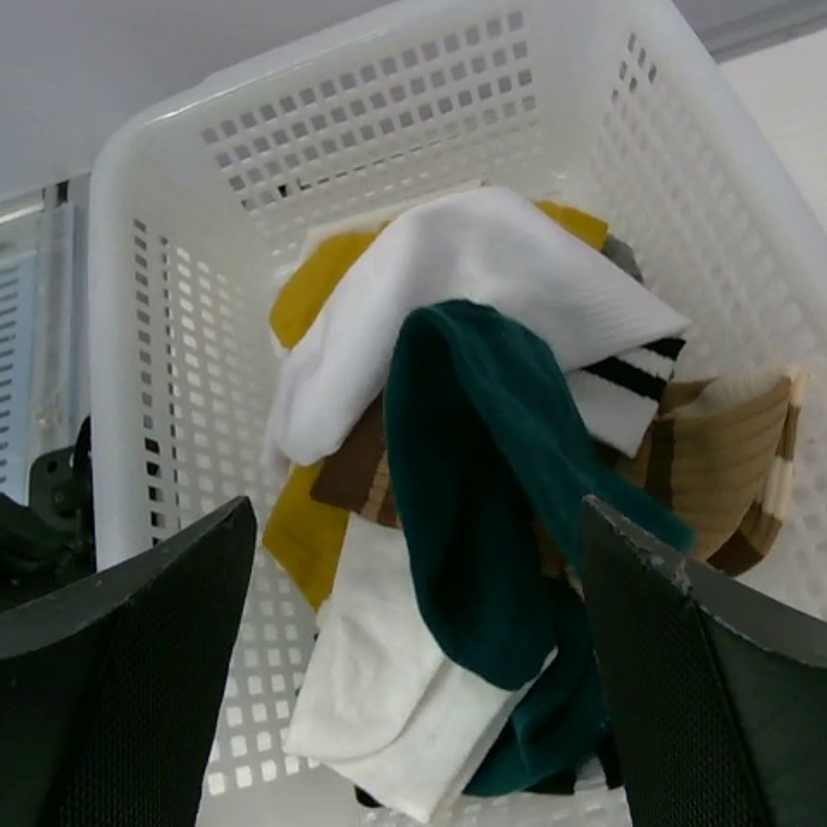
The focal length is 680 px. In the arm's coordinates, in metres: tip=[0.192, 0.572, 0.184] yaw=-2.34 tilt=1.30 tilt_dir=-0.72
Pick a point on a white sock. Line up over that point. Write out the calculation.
White sock: pixel (390, 714)
Spot straight below the gripper: (466, 581)
Error right in the picture ~ -0.036 m
Error up in the picture ~ -0.040 m
Picture right, in the arm's axes = (cos(yaw), sin(yaw)) = (cos(-2.34), sin(-2.34)) = (-0.696, -0.718)
Picture up, in the arm's axes = (-sin(yaw), cos(yaw)) = (0.718, -0.696)
Move = error right * picture right + error up * picture up = -0.036 * (-0.696, -0.718) + (-0.040) * (0.718, -0.696) = (-0.004, 0.054) m
New position = tip + move = (0.192, 0.572) + (-0.004, 0.054) = (0.188, 0.626) m
Distance to move = sqrt((-0.004)**2 + 0.054**2) = 0.054 m
Lined up to begin with (within 0.02 m)? 0.054 >= 0.02, so no
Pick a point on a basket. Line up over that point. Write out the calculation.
Basket: pixel (593, 104)
Spot straight below the gripper: (466, 581)
Error right in the picture ~ 0.066 m
Error up in the picture ~ 0.232 m
Picture right, in the arm's axes = (cos(yaw), sin(yaw)) = (cos(-2.34), sin(-2.34)) = (-0.696, -0.718)
Picture up, in the arm's axes = (-sin(yaw), cos(yaw)) = (0.718, -0.696)
Move = error right * picture right + error up * picture up = 0.066 * (-0.696, -0.718) + 0.232 * (0.718, -0.696) = (0.121, -0.209) m
New position = tip + move = (0.192, 0.572) + (0.121, -0.209) = (0.313, 0.363) m
Distance to move = sqrt(0.121**2 + (-0.209)**2) = 0.241 m
Lined up to begin with (within 0.02 m)? 0.241 >= 0.02, so no
